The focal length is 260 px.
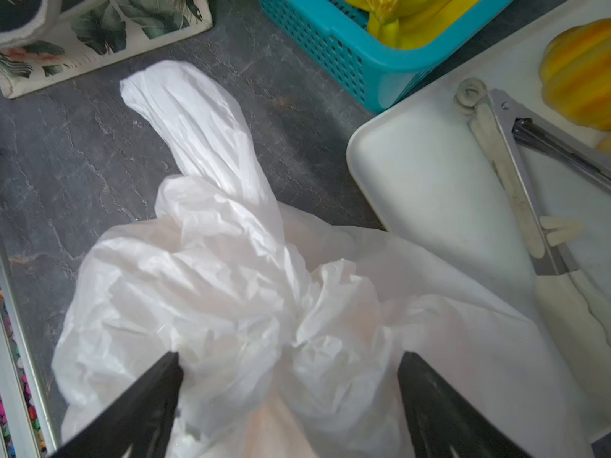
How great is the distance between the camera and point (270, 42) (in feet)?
0.959

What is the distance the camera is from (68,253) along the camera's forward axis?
0.262m

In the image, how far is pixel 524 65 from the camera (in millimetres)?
253

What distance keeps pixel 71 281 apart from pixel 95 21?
0.263 m

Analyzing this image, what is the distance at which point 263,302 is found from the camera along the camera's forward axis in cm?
9.5

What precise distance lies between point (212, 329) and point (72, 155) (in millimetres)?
335

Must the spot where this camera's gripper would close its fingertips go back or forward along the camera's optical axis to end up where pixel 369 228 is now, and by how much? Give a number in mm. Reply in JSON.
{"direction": "forward", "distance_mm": 145}

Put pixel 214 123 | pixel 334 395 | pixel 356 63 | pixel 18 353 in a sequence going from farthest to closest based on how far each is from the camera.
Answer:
pixel 18 353 > pixel 356 63 > pixel 214 123 > pixel 334 395

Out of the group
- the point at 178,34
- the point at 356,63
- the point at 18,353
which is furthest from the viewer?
the point at 178,34

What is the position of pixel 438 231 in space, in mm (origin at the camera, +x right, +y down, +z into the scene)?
(114, 2, 231)

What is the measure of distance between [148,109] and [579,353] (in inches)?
12.36

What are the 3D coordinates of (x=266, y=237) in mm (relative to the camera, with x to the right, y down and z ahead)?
(-16, 3, 105)

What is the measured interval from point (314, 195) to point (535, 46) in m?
0.248

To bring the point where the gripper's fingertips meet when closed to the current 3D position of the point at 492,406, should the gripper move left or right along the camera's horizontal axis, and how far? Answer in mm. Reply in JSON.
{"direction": "right", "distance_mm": 87}

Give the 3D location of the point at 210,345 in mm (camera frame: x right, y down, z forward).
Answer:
(-33, 37, 88)

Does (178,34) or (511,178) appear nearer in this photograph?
(511,178)

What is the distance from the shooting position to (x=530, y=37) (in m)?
0.256

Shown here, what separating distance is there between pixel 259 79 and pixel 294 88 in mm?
42

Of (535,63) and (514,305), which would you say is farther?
(535,63)

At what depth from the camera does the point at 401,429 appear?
3.72 inches

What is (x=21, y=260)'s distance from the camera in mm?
265

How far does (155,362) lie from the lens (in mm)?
83

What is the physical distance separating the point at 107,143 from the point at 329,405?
34.5 cm

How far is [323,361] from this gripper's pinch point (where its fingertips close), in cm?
1.6

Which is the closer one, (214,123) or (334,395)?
(334,395)

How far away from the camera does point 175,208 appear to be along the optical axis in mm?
119

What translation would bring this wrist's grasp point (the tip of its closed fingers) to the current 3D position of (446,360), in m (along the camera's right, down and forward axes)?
(0.067, 0.005, 0.019)
